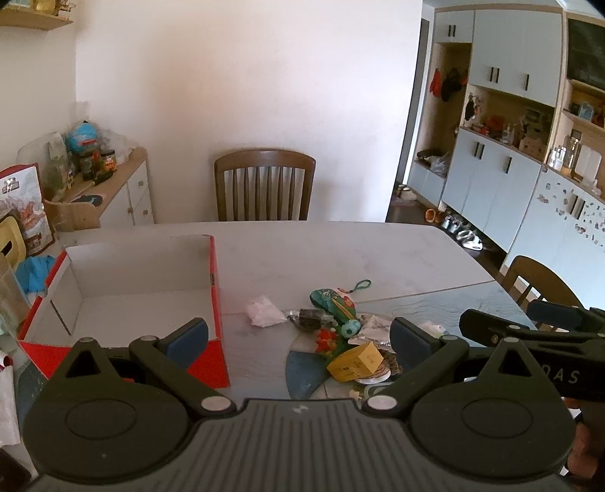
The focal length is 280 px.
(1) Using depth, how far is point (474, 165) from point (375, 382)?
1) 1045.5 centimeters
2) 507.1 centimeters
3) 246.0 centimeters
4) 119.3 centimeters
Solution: 3)
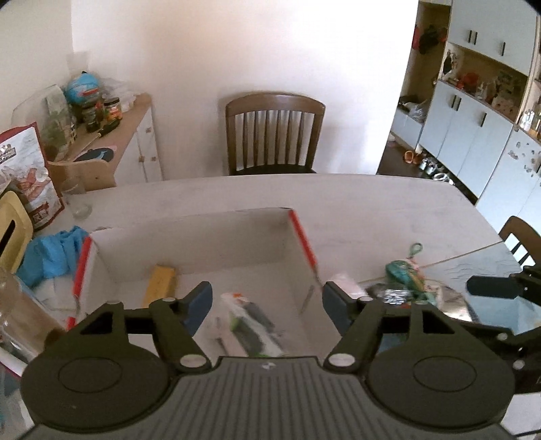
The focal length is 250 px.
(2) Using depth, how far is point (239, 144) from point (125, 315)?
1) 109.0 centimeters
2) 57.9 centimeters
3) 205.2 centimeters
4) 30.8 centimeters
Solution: 1)
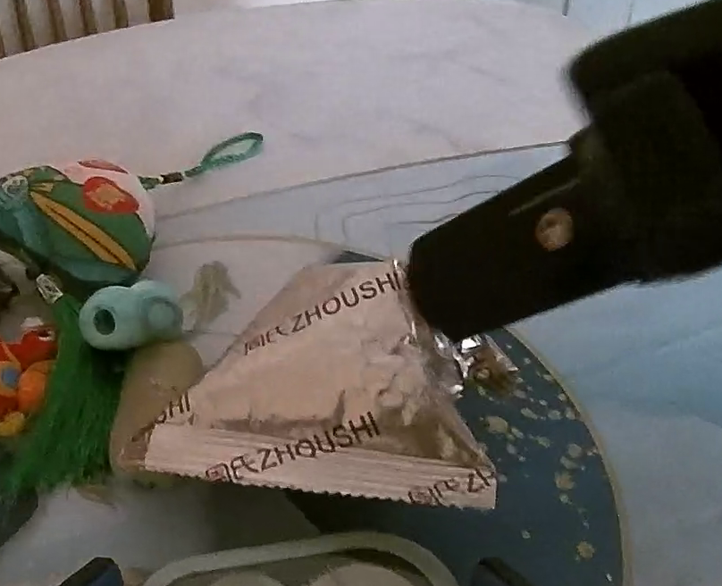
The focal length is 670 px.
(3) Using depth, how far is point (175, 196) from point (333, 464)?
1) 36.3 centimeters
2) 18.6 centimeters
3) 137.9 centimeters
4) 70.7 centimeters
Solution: 2)
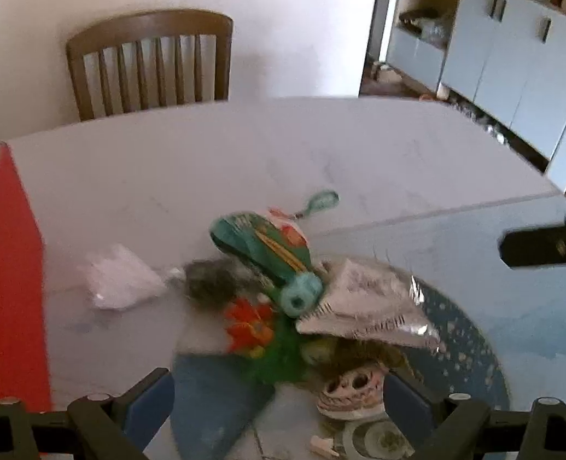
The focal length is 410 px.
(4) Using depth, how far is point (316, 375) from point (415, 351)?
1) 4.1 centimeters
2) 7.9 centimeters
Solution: 2)
